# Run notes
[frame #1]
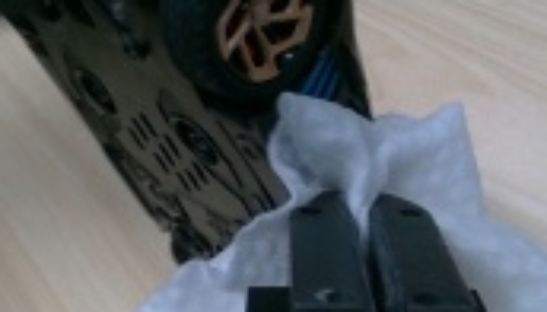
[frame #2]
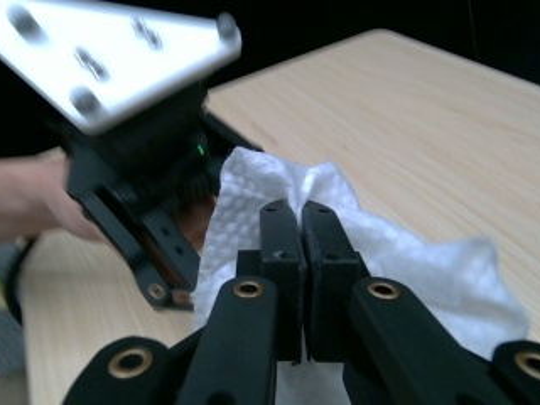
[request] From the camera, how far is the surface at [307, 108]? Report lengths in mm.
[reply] 469 mm
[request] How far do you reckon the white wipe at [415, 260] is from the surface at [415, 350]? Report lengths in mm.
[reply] 45 mm
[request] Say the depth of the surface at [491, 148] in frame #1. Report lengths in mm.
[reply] 215 mm
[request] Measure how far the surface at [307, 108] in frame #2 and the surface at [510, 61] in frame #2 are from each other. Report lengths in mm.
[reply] 1385 mm
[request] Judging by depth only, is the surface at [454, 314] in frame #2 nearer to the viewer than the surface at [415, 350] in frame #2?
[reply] no
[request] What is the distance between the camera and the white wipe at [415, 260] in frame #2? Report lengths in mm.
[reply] 94 mm
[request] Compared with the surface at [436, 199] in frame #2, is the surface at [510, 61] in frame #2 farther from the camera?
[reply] yes
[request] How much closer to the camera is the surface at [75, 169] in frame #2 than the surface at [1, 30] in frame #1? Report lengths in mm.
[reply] 235 mm
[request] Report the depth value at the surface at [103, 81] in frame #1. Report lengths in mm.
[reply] 164 mm
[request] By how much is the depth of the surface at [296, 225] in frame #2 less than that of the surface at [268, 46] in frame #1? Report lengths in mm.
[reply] 35 mm
